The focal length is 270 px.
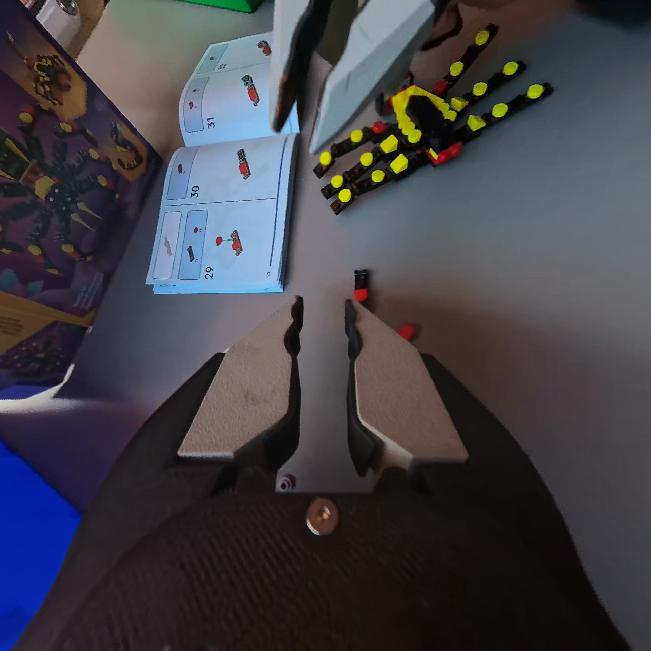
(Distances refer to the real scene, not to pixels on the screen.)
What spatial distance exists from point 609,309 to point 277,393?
0.178 meters

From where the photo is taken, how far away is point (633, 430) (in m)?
0.129

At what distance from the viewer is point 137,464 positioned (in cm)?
6.2

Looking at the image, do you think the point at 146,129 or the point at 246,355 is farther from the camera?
the point at 146,129

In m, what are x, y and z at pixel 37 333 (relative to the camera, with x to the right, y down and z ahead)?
(-0.189, 0.005, 0.179)

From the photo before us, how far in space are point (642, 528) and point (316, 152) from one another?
0.735 ft

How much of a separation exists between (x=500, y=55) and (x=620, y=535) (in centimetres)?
29.9

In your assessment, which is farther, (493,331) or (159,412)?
(493,331)

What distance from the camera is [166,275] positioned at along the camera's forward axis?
200 millimetres

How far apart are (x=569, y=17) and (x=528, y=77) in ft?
0.193

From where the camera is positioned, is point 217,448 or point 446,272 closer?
point 217,448

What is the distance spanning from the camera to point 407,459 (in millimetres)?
63

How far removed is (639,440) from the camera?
0.418ft

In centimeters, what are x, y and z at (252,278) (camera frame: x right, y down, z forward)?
(-5.0, -3.2, 18.6)

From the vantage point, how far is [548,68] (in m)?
0.188

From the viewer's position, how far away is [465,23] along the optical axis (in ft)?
0.696

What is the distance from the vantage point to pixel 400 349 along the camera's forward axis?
3.80 inches

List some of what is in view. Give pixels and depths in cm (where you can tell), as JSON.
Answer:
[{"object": "set box", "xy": [53, 176], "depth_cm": 17.0}, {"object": "grey table", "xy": [493, 281], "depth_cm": 16.0}, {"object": "loose red stud", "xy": [406, 331]}, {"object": "open instruction booklet", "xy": [225, 211], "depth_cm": 20.1}, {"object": "spider model", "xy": [422, 130], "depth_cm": 17.2}]
